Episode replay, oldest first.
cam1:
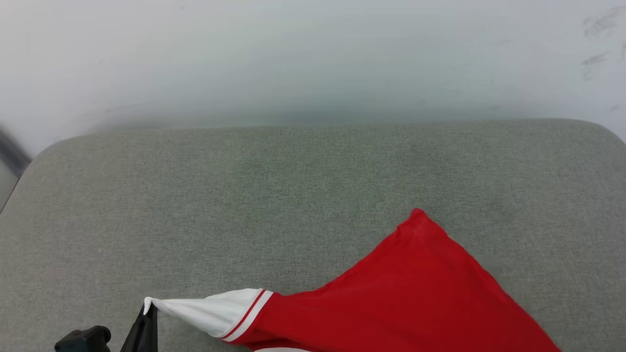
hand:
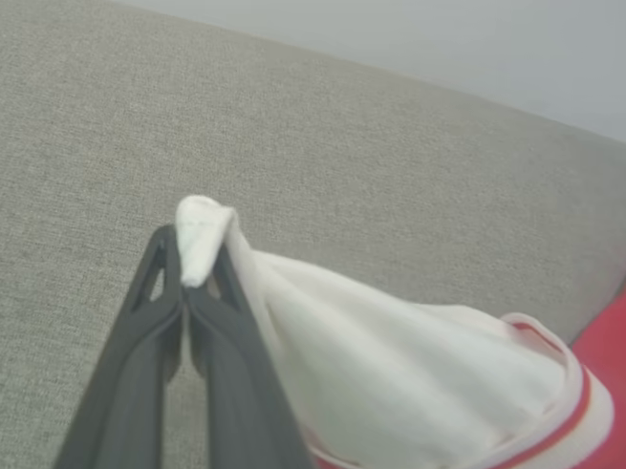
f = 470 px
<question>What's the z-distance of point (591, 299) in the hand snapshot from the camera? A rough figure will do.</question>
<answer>33 centimetres</answer>
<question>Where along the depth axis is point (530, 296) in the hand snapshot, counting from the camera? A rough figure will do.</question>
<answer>31 centimetres</answer>
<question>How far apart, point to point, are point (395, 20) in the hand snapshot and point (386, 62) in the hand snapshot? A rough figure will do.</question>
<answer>6 centimetres</answer>
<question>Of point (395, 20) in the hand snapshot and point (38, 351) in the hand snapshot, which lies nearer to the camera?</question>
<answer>point (38, 351) in the hand snapshot</answer>
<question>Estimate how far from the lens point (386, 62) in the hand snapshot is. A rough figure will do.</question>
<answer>70 centimetres</answer>
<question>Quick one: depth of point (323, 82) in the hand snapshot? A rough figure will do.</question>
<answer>42 centimetres</answer>
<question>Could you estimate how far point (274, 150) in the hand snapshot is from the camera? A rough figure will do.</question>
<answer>31 centimetres</answer>
